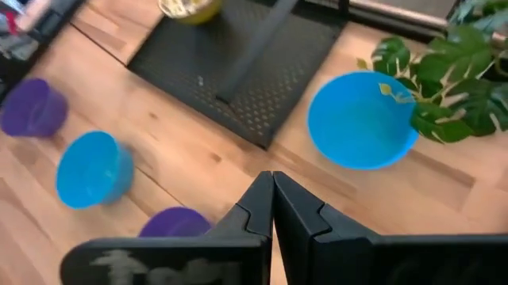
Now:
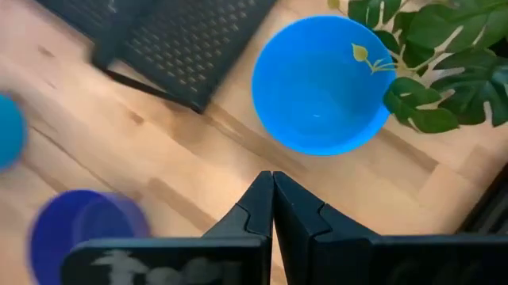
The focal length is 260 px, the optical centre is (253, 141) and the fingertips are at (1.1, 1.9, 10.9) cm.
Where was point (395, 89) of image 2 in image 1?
[417, 112]
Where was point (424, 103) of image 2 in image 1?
[440, 117]
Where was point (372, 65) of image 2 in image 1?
[395, 96]
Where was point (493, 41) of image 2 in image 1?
[481, 71]
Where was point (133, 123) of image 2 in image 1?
[213, 162]
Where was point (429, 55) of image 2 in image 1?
[439, 88]
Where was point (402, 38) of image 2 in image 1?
[417, 80]
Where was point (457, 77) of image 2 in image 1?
[464, 100]
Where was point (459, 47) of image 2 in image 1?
[458, 77]
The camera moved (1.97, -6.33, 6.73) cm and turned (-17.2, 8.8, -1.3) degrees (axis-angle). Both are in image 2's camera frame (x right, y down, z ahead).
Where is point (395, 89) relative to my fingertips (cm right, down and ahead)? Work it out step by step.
In image 1: (417, 112)
Lens distortion: small
Corrected for the turn = (417, 112) rotated by (17.2, -8.8, 1.3) degrees = (377, 37)
Parallax in y = 37 - 89 = -52 px
Pixels from centre = 37 - 141 = -104 px
Depth = (focal length * move down - pixels from centre * move ahead) / parallax = (260 * (-6.33) - (-104) * 6.73) / (-52) = (-1645.8 - (-699.92)) / (-52) = -945.88 / (-52) = 18.2 cm
Right of the camera: about 10.1 cm
Down from the camera: about -3.7 cm
Offset = (right, down, depth) - fingertips = (10.1, -3.7, 18.2) - (1.1, 1.9, 10.9) = (9.0, -5.6, 7.3) cm
Would closing now pinch that exact spot? no
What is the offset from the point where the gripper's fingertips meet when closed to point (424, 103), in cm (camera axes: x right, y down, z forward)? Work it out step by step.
In image 1: (440, 117)
Lens distortion: small
Corrected for the turn = (440, 117) rotated by (17.2, -8.8, 1.3) degrees = (397, 44)
Parallax in y = 44 - 103 = -59 px
Pixels from centre = 44 - 141 = -97 px
Depth = (focal length * move down - pixels from centre * move ahead) / parallax = (260 * (-6.33) - (-97) * 6.73) / (-59) = (-1645.8 - (-652.81)) / (-59) = -992.99 / (-59) = 16.8 cm
Right of the camera: about 11.2 cm
Down from the camera: about -2.5 cm
Offset = (right, down, depth) - fingertips = (11.2, -2.5, 16.8) - (1.1, 1.9, 10.9) = (10.1, -4.4, 5.9) cm
Would closing now pinch that exact spot? no
